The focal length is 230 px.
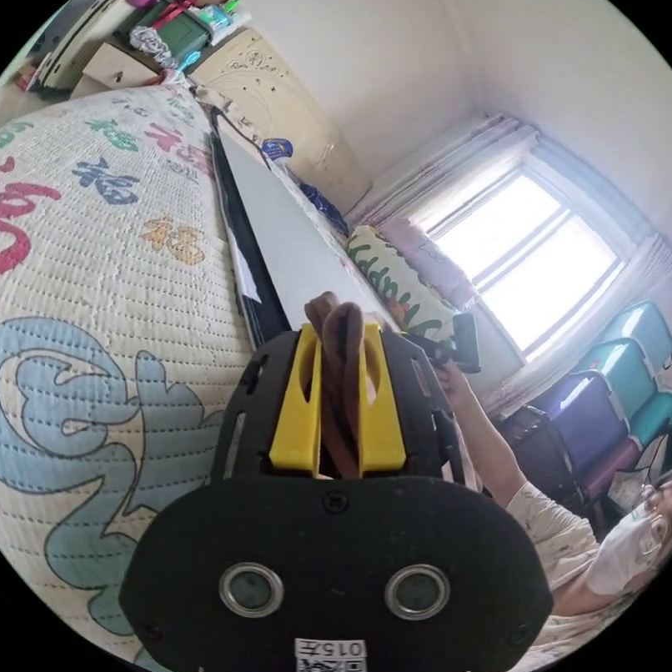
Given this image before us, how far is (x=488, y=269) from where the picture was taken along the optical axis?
1667 millimetres

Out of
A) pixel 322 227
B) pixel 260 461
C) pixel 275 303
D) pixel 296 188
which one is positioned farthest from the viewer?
pixel 296 188

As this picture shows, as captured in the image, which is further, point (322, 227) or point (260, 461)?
point (322, 227)

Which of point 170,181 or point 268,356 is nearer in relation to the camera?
point 268,356

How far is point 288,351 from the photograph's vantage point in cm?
10.0

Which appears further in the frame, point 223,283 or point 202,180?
point 202,180

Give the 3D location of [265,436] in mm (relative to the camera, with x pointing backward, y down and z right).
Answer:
(-69, 32, -22)

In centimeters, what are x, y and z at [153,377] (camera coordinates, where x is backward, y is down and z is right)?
(-10.5, 2.4, -10.0)

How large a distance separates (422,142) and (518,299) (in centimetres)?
184.1

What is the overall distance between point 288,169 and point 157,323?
2047mm

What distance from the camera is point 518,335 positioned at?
1.483 meters

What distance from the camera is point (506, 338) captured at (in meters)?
1.339

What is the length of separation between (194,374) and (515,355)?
172.6cm

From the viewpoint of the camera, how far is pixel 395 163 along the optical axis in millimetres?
1973

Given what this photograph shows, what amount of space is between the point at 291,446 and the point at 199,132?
32.73 inches

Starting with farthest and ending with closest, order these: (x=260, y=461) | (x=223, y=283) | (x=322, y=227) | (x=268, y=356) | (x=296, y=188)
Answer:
1. (x=296, y=188)
2. (x=322, y=227)
3. (x=223, y=283)
4. (x=268, y=356)
5. (x=260, y=461)

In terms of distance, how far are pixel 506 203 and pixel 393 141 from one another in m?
1.272

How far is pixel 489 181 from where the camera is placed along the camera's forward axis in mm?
1633

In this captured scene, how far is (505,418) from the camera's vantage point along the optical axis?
1.101 m

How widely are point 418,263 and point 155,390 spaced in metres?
1.400

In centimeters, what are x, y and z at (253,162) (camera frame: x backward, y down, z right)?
(-76.8, -71.0, -34.7)

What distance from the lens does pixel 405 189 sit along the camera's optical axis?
181.2 cm

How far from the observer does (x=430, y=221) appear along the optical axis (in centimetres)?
184.0
